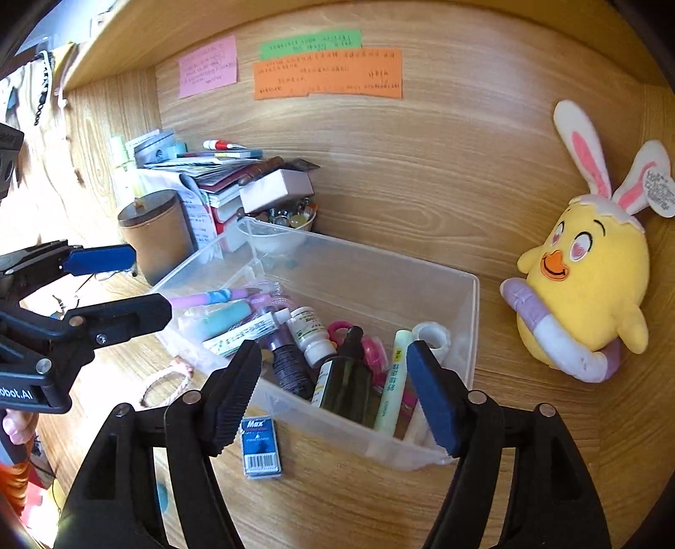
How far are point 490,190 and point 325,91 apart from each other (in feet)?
0.77

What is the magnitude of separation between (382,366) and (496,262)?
22.9 cm

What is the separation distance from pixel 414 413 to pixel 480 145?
279 mm

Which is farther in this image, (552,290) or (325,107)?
(325,107)

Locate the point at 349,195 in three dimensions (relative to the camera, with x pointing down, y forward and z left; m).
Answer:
(-0.115, 0.339, -0.023)

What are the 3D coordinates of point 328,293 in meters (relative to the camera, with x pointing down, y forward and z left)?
(0.015, 0.294, 0.005)

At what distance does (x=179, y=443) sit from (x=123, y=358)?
0.27 m

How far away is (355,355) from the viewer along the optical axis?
19.8 centimetres

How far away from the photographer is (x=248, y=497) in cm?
13.3

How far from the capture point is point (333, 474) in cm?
15.2

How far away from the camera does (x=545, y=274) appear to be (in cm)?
18.3

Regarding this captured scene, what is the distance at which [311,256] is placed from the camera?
272 mm

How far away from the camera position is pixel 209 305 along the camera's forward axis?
22.0 centimetres

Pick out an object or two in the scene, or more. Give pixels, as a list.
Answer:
- clear plastic bin (473, 303)

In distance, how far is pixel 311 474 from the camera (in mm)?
151

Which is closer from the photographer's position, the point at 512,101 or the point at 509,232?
the point at 512,101

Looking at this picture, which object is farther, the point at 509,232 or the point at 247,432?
the point at 509,232

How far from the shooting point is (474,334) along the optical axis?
0.516 ft
